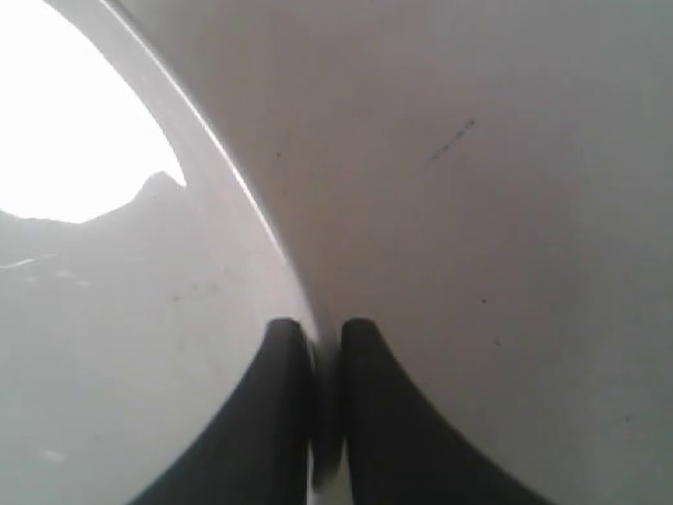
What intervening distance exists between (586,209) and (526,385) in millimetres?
48

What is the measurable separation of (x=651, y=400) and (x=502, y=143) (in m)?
0.074

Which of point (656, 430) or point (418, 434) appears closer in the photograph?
point (418, 434)

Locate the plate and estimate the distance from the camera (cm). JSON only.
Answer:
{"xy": [65, 341], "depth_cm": 19.2}

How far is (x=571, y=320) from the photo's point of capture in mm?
166

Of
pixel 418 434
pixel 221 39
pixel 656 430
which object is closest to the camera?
pixel 418 434

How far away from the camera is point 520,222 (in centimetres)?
17.3

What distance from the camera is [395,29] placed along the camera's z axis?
191mm

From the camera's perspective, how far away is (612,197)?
163mm

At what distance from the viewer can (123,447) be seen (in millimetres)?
189

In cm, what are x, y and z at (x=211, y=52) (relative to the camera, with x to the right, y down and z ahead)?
(-4.4, -7.1, 22.2)

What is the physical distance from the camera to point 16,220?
197mm

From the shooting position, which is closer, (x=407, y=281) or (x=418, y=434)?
(x=418, y=434)

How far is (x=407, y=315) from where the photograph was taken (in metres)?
0.185

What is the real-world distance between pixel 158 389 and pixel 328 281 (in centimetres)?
5.9

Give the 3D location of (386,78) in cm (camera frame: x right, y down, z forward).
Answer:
(1.5, -5.2, 19.2)

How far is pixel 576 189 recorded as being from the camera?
16.6 cm

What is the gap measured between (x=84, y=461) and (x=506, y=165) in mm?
153
